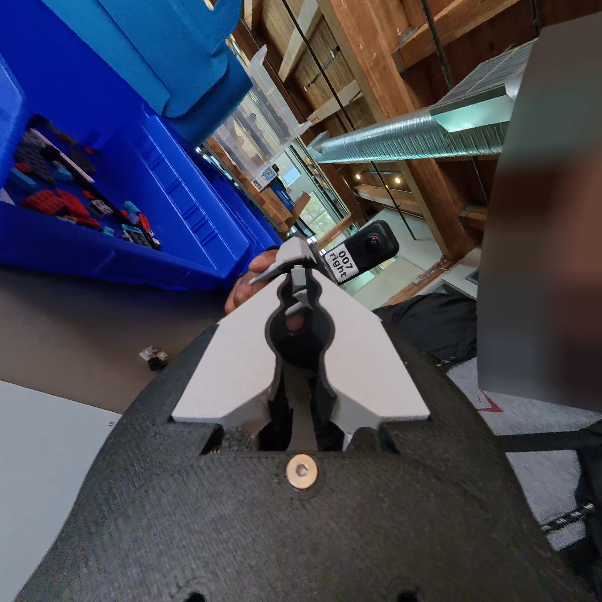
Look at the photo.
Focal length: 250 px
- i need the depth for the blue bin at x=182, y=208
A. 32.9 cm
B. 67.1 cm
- A
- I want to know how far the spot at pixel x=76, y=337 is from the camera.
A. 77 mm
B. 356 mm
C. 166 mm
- C
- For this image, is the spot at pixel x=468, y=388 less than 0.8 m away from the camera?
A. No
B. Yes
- B
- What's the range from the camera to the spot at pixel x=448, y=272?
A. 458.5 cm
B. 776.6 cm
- A
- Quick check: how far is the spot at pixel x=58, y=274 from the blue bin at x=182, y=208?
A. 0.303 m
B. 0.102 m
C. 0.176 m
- C
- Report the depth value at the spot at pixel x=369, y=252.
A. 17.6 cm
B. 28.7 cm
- B
